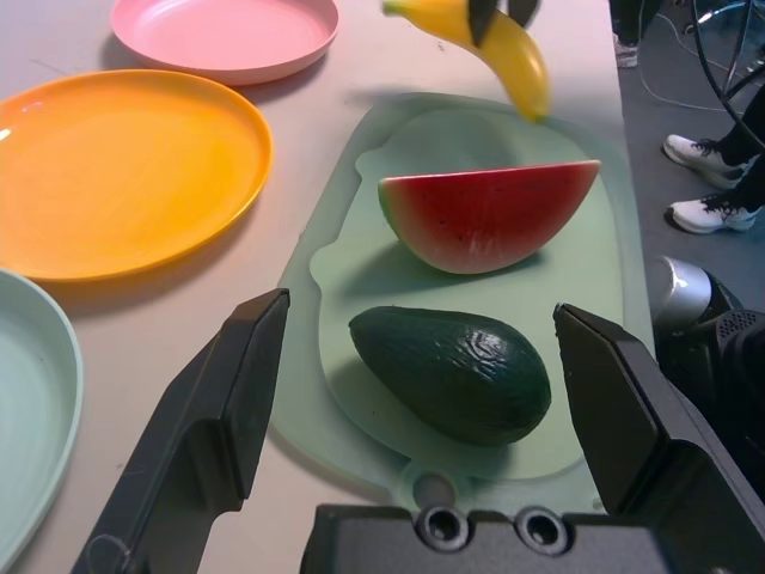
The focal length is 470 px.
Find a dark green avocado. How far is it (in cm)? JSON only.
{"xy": [463, 370], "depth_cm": 19.3}
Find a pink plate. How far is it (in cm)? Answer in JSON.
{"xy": [234, 42], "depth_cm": 42.6}
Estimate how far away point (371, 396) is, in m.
0.239
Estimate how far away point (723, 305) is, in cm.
46.6
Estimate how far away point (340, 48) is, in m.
0.448
